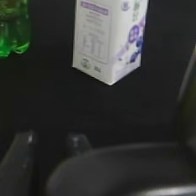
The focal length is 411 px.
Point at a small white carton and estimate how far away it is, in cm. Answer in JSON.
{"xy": [110, 17], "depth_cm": 38.0}
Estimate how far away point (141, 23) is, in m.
0.41
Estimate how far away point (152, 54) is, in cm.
46.4
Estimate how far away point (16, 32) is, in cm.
44.9
